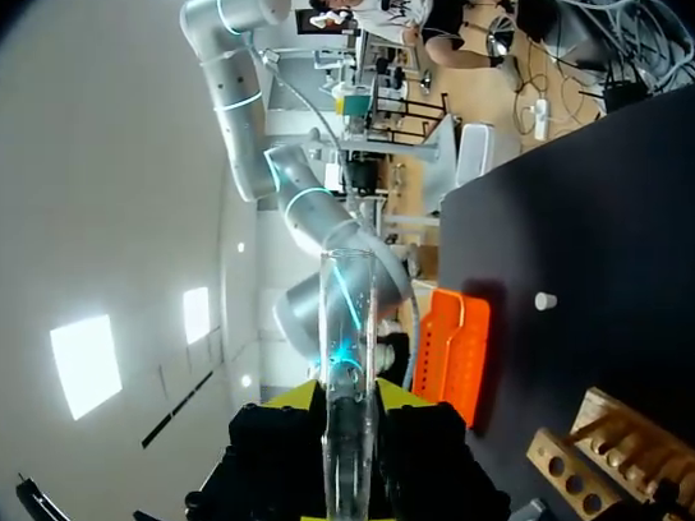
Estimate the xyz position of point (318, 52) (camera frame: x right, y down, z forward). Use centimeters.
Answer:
(-50.2, -380.7, 386.0)

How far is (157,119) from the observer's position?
180.3cm

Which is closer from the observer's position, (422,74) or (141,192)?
(141,192)

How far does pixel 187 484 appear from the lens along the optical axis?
5.864 ft

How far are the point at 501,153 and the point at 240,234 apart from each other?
4070mm

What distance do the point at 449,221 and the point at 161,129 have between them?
264.2 centimetres

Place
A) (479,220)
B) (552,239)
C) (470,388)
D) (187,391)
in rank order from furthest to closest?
(187,391), (479,220), (470,388), (552,239)

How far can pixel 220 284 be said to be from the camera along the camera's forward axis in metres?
3.620

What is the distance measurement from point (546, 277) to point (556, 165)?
0.152 meters

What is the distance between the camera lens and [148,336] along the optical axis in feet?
6.138

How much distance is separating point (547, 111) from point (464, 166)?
0.655m

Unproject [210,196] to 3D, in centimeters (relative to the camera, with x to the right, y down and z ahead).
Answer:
(-182.3, -89.0, 323.1)

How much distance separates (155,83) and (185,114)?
2.270ft

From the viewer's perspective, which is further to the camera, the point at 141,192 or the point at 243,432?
the point at 141,192

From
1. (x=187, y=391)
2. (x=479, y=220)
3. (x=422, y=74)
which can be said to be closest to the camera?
(x=479, y=220)

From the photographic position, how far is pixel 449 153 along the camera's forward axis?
2023 millimetres

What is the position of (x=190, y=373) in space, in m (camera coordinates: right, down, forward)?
(-1.815, 1.278, 2.562)

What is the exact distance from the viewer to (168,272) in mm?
2289

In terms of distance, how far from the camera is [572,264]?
0.798ft

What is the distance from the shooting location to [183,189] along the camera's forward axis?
2.514m

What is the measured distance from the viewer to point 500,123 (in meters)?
1.404

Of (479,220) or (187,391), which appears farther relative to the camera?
(187,391)

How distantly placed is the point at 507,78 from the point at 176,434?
405.3 cm
